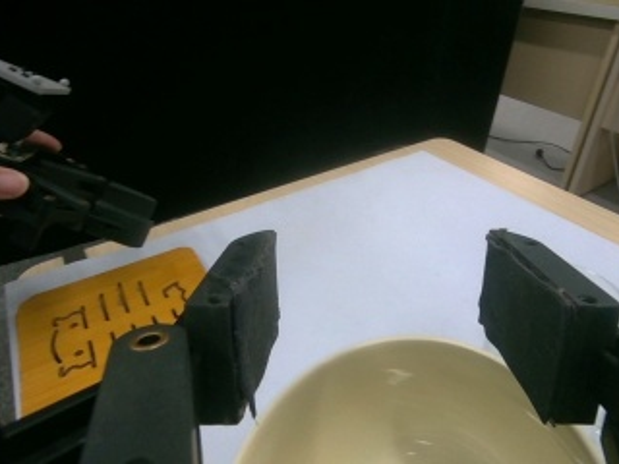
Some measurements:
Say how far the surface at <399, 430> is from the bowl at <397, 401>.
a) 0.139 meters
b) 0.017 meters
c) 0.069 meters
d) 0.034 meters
b
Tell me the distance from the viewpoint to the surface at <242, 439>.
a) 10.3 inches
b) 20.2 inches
a
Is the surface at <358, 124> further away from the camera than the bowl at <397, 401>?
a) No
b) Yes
b
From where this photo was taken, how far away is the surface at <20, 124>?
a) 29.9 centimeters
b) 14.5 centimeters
a
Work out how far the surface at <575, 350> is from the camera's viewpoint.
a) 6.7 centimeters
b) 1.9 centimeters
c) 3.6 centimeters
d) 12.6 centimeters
a
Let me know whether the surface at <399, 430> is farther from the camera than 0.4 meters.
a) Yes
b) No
b
